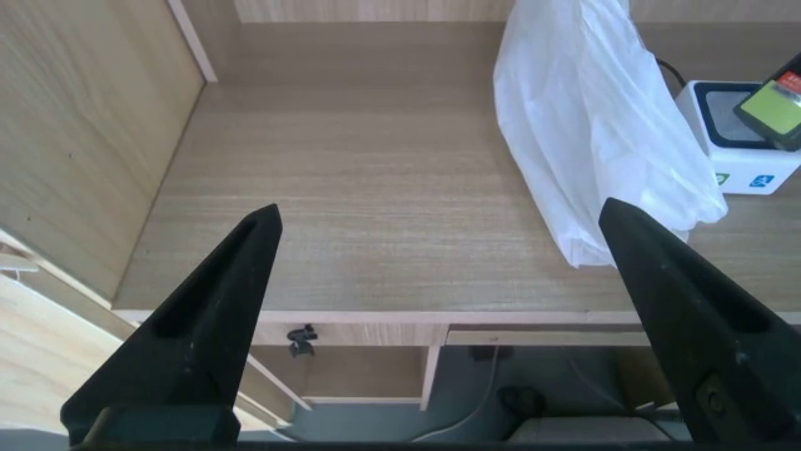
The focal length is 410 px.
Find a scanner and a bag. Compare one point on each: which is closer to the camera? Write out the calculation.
Scanner: pixel (741, 165), depth ≈ 40.8 cm
Bag: pixel (601, 125), depth ≈ 33.1 cm
Comparison: 33.1 < 40.8
Closer to the camera: bag
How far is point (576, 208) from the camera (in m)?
0.356
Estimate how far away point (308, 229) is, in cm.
40.3
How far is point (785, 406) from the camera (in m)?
0.064
